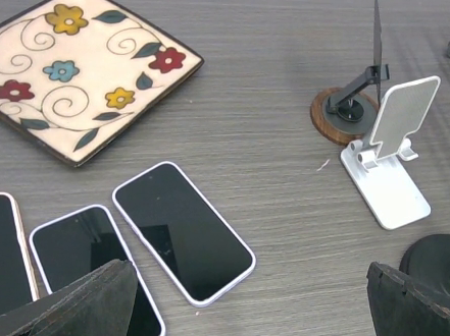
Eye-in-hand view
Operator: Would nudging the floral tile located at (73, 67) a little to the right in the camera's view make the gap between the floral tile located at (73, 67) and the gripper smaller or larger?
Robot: smaller
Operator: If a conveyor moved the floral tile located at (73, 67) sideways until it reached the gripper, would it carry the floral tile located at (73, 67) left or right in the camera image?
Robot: right
